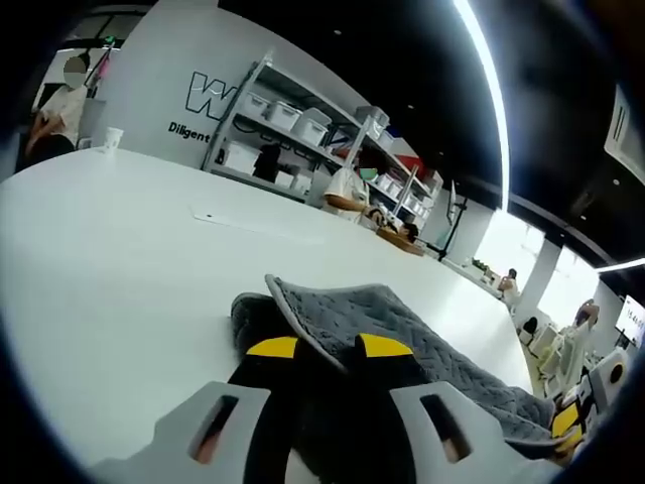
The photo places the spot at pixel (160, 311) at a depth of 12.6 centimeters.
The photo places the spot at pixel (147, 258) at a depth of 17.1 centimeters.
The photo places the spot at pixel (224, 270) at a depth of 22.6 centimeters.
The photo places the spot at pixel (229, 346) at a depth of 13.1 centimeters.
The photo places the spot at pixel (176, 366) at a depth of 9.3 centimeters.
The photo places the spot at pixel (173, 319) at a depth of 12.7 centimeters.
